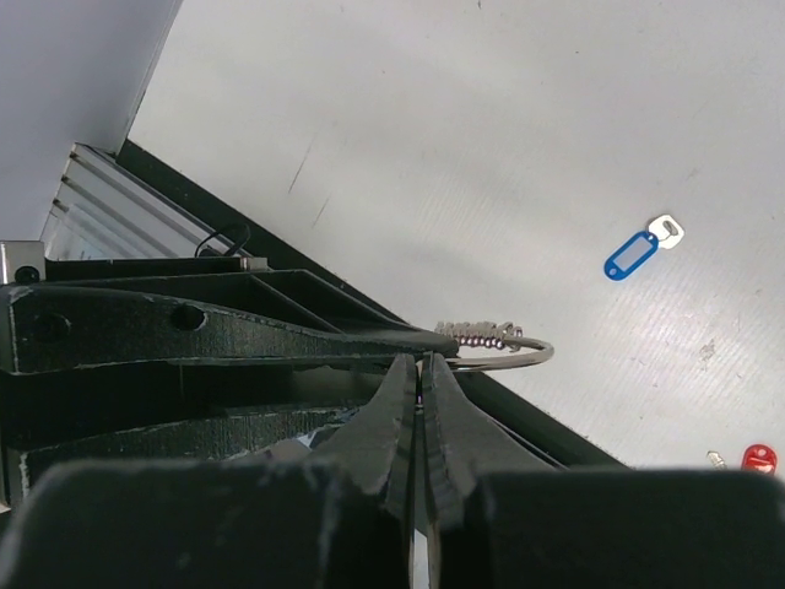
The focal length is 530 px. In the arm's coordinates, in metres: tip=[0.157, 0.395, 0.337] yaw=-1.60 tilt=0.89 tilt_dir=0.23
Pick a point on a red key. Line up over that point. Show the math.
Red key: at (761, 457)
Going straight down, the gripper lands at: (537, 309)
Error right in the picture ≈ 0.172 m
Error up in the picture ≈ -0.113 m
Picture right, in the arm's axes = (cos(yaw), sin(yaw)) = (cos(-1.60), sin(-1.60)) = (-0.029, -1.000)
Picture up, in the arm's axes = (-sin(yaw), cos(yaw)) = (1.000, -0.029)
Move = error right × picture right + error up × picture up = 0.172 × (-0.029, -1.000) + (-0.113) × (1.000, -0.029) = (-0.118, -0.169) m
New position = tip + move = (0.157, 0.395) + (-0.118, -0.169) = (0.039, 0.226) m
Length of the move = √((-0.118)² + (-0.169)²) = 0.206 m
Lined up before the move (within 0.02 m)? 0.206 ≥ 0.02, so no
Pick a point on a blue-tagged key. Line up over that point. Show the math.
Blue-tagged key: at (662, 233)
Going straight down, the gripper lands at: (537, 309)
Error right in the picture ≈ 0.098 m
Error up in the picture ≈ 0.061 m
Picture right, in the arm's axes = (cos(yaw), sin(yaw)) = (cos(-1.60), sin(-1.60)) = (-0.029, -1.000)
Picture up, in the arm's axes = (-sin(yaw), cos(yaw)) = (1.000, -0.029)
Move = error right × picture right + error up × picture up = 0.098 × (-0.029, -1.000) + 0.061 × (1.000, -0.029) = (0.058, -0.100) m
New position = tip + move = (0.157, 0.395) + (0.058, -0.100) = (0.215, 0.295) m
Length of the move = √(0.058² + (-0.100)²) = 0.116 m
Lined up before the move (within 0.02 m)? 0.116 ≥ 0.02, so no
